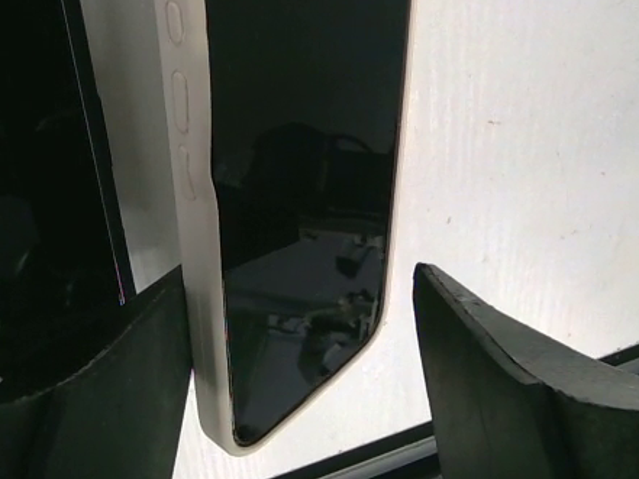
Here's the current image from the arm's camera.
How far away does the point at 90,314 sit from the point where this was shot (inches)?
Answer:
roughly 5.9in
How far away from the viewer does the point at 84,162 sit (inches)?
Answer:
roughly 5.1in
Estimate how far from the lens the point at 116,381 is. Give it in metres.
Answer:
roughly 0.085m
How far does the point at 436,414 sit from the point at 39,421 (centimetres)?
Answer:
roughly 8.3cm
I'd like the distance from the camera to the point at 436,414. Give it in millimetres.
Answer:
roughly 122mm
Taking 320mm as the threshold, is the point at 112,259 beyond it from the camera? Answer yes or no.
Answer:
no
